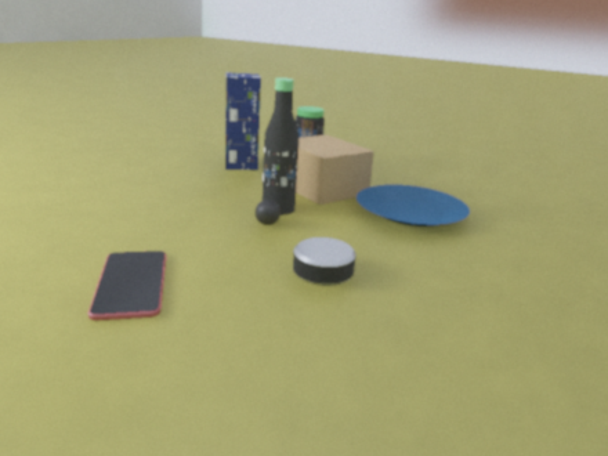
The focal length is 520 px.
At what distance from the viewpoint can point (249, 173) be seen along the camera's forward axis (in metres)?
1.126

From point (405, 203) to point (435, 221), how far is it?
94 mm

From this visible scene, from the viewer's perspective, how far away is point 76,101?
174.1 centimetres

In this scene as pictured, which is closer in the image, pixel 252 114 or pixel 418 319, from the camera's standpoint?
pixel 418 319

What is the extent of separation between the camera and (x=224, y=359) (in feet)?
1.778

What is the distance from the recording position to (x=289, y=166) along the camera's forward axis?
34.71 inches

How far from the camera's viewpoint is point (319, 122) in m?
1.108

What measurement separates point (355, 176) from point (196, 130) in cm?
63.9

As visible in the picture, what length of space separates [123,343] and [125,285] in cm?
10.9

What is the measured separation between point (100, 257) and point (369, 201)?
0.479m

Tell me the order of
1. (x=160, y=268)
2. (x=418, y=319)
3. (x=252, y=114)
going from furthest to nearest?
(x=252, y=114) > (x=160, y=268) > (x=418, y=319)

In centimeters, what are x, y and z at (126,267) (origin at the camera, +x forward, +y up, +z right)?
(69.2, -5.0, -23.0)

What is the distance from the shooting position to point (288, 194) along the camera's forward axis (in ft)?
2.958

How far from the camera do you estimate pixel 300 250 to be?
0.705 metres

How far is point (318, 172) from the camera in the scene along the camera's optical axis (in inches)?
37.60

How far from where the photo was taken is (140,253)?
73.0 centimetres

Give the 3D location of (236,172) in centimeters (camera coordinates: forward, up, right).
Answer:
(112.9, 12.2, -14.5)

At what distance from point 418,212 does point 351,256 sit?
0.997 ft

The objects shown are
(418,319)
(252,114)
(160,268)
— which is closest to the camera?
(418,319)

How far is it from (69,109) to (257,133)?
81.2 centimetres

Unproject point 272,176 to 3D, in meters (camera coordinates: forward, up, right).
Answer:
(0.886, 0.089, -0.053)
